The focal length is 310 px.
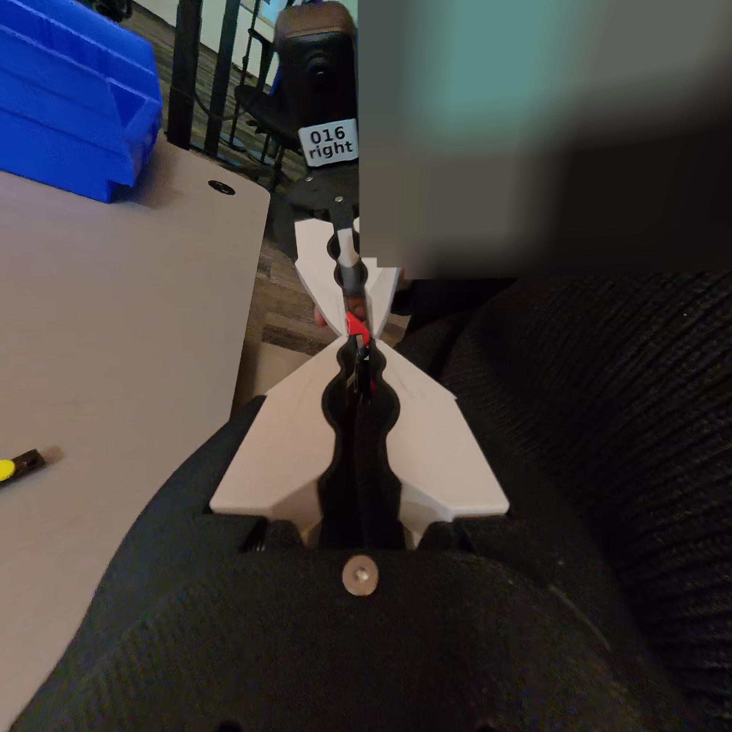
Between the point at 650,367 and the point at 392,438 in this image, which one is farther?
the point at 650,367

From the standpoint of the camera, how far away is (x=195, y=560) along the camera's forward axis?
56mm

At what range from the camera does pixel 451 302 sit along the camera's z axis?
1.060 feet

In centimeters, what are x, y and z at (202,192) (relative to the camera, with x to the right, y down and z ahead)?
(-20.5, -21.7, 38.4)

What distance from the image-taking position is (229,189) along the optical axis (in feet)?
1.406

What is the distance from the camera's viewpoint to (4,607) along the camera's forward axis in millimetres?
111

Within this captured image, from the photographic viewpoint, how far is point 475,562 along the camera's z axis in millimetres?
52

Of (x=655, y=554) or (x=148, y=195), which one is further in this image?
(x=148, y=195)

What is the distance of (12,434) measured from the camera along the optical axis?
144mm

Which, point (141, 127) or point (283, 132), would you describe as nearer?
point (141, 127)

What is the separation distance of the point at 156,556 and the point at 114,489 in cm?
12.7

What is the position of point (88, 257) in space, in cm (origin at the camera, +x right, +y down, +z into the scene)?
(-21.2, -8.3, 23.4)

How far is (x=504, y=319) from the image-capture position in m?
0.209

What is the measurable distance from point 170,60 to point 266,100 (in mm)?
2572

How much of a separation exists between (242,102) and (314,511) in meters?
2.268

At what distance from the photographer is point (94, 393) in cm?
17.3

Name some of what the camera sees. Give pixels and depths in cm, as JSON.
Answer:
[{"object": "dark knitted garment", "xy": [574, 396], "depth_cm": 15.0}]

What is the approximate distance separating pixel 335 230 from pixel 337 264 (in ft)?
0.119
